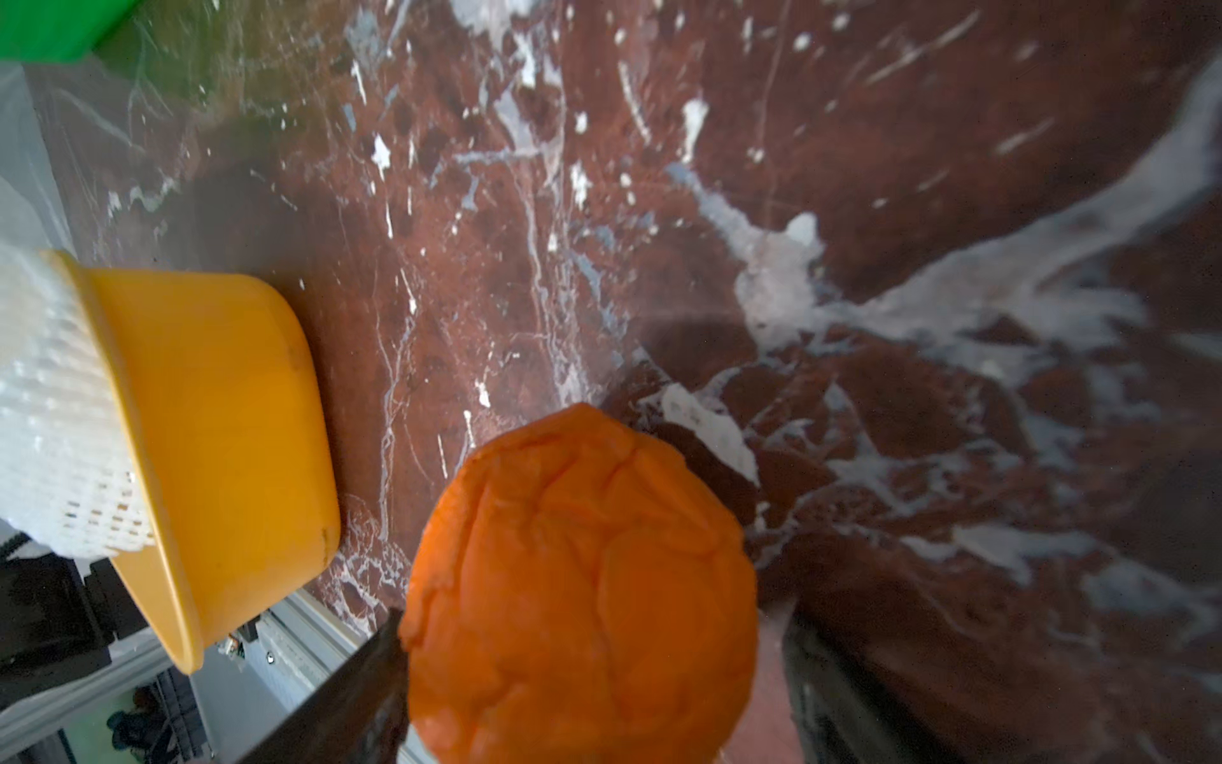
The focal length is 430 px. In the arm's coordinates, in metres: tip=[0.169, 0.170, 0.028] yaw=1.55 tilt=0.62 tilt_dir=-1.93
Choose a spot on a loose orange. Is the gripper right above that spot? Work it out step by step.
Loose orange: pixel (581, 581)
Spot straight below the gripper: (599, 629)
Error right in the image ≈ 0.006 m, ignoring height (the point only appears left of the landing spot because of the viewpoint)
Error up in the image ≈ 0.025 m
Image right, in the arm's axes = (cos(yaw), sin(yaw)) = (cos(1.55), sin(1.55)) = (0.021, 1.000)
Image up, in the arm's axes = (-sin(yaw), cos(yaw)) = (-1.000, 0.021)
Move = error right * image right + error up * image up = 0.006 * (0.021, 1.000) + 0.025 * (-1.000, 0.021) = (-0.025, 0.007) m
Target = tip + move = (0.169, 0.170) + (-0.025, 0.007) = (0.144, 0.177) m
Length of the move = sqrt((-0.025)^2 + 0.007^2) = 0.026 m
Lined up (within 0.02 m)? 0.026 >= 0.02, so no
